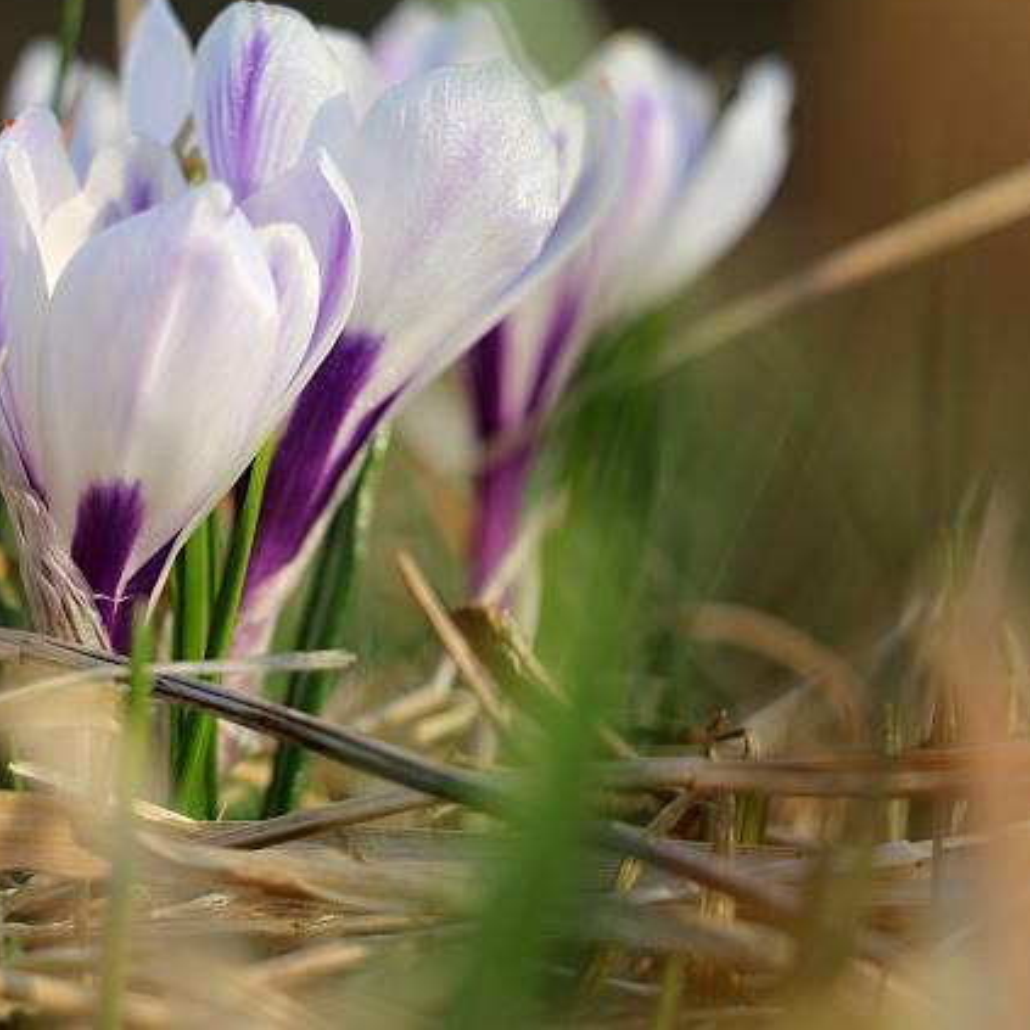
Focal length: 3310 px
- Report the longest visible dimension of the purple veined petal near column 161, row 364.
- 3.7 cm.
- To grasp the purple veined petal near column 161, row 364, what opening width is needed?
- It measures about 2.1 cm.
